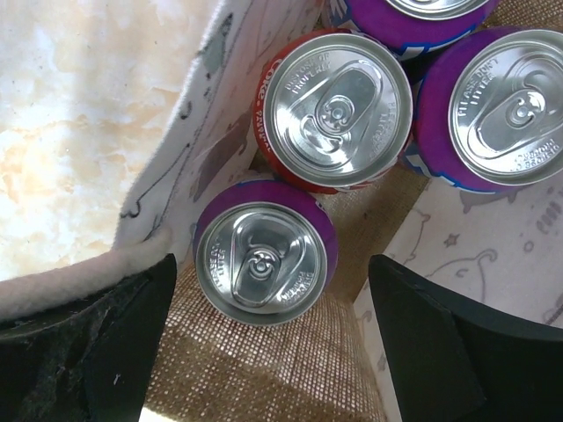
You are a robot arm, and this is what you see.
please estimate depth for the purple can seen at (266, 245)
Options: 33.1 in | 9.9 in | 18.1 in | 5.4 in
5.4 in
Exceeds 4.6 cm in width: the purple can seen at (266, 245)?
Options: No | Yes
Yes
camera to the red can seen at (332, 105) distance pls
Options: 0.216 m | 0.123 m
0.123 m
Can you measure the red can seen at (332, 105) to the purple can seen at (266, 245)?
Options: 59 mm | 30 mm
59 mm
